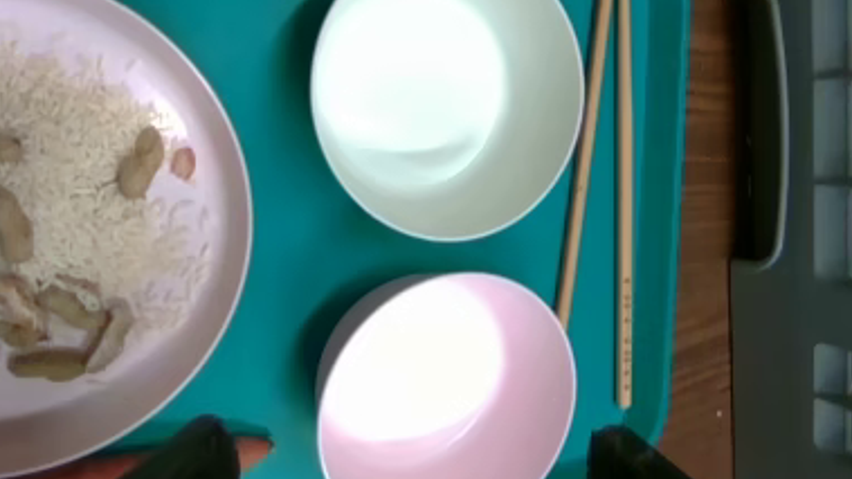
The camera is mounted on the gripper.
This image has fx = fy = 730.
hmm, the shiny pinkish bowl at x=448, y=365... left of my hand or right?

right

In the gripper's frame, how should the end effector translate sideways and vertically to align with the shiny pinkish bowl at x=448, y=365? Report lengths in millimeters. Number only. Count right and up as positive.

17, -157

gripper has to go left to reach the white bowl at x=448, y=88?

no

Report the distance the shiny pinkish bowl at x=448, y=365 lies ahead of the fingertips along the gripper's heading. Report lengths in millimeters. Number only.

210

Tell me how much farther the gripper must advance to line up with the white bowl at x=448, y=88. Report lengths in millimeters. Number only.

253

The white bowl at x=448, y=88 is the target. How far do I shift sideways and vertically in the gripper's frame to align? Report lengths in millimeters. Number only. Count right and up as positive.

16, -32

